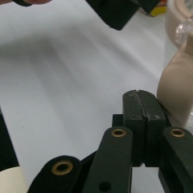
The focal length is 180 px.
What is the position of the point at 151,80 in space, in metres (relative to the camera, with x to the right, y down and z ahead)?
(0.058, -0.017, 0.177)

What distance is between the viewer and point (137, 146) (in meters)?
0.075

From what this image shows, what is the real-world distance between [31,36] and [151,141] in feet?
0.884

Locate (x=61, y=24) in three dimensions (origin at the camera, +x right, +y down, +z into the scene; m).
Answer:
(-0.053, -0.113, 0.284)

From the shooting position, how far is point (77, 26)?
10.67 inches

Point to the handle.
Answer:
(180, 86)

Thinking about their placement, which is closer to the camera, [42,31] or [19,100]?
[19,100]

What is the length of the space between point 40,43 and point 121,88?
15.3 centimetres

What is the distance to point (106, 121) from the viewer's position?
0.541ft

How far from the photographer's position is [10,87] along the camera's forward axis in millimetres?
230

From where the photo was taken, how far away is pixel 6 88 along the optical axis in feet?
0.758

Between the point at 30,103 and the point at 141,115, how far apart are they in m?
0.159

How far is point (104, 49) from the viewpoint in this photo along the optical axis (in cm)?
22.4

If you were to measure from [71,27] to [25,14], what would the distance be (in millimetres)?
110

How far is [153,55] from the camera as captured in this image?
0.196 m

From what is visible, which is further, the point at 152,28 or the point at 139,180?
the point at 152,28

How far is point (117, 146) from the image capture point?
0.060 meters

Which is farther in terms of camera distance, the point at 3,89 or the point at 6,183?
the point at 3,89
